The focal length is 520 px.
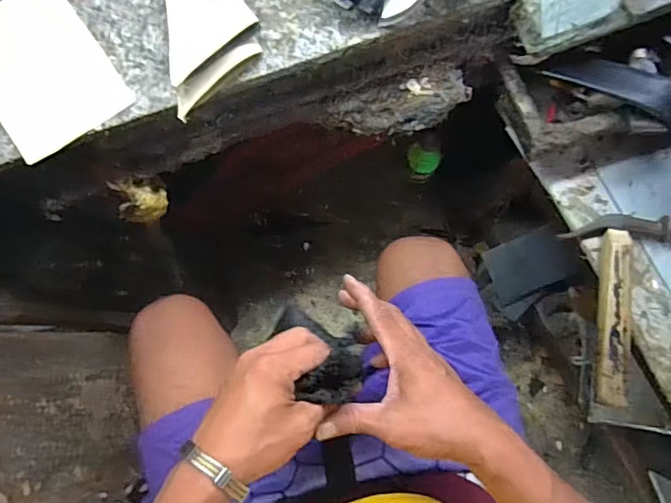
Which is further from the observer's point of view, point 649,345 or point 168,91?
point 649,345

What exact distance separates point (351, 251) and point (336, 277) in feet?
0.220

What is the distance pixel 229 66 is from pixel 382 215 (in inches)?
27.21

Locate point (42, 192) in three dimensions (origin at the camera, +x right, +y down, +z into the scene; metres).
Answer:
(-0.566, -0.114, 1.009)

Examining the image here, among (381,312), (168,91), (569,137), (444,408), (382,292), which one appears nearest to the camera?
(444,408)

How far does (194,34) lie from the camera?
47.5cm

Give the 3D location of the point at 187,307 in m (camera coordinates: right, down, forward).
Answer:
(-0.191, 0.072, 0.679)

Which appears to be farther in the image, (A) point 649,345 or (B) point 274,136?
(B) point 274,136

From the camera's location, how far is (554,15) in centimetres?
53.0

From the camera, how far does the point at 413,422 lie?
0.415 meters

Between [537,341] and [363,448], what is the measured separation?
2.024 feet

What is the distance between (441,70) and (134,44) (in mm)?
328

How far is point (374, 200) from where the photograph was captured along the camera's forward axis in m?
1.140

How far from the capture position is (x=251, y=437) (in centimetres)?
38.4

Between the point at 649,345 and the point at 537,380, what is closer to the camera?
the point at 649,345

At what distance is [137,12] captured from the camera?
0.515m

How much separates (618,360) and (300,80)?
0.468 meters

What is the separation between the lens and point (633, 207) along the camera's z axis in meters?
0.659

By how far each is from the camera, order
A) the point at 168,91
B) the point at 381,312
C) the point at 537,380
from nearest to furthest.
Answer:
the point at 381,312 < the point at 168,91 < the point at 537,380

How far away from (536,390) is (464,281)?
0.574 metres

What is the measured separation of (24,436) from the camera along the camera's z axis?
680 mm

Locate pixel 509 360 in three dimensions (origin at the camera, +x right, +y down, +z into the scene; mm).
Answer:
(364, 228, 1091)

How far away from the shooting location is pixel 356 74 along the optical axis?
22.38 inches
